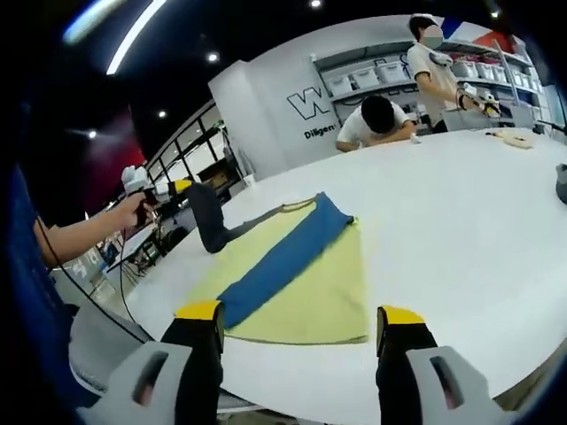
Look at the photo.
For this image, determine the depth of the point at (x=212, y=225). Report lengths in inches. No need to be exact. 19
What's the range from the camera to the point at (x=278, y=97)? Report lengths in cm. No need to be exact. 245
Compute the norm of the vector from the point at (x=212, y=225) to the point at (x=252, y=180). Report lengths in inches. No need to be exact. 33
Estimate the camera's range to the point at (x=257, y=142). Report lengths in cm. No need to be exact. 267
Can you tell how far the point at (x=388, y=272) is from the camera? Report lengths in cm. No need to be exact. 22
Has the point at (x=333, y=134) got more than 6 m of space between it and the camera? No.
